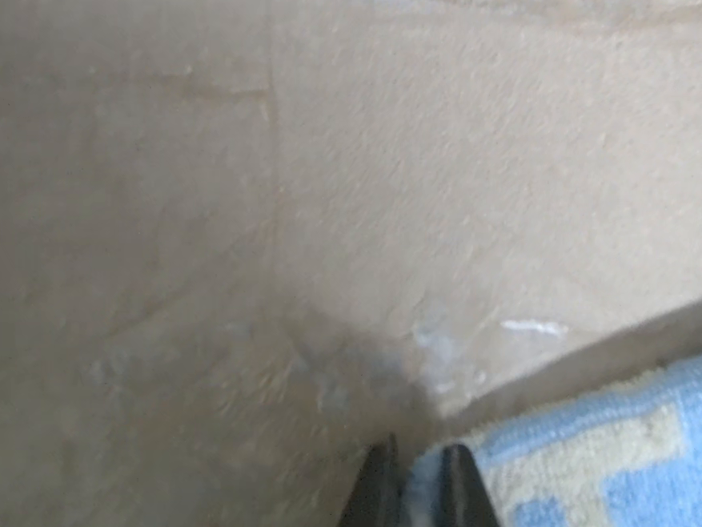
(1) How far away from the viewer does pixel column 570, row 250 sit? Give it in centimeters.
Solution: About 10 cm from the camera.
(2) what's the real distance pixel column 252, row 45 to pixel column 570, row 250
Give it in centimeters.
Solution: My estimate is 7 cm.
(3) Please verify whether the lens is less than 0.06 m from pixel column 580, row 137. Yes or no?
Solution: no
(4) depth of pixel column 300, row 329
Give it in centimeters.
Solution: I'd say 10 cm.
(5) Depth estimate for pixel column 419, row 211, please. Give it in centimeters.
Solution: Maybe 10 cm.
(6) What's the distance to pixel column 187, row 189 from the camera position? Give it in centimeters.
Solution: 10 cm from the camera.
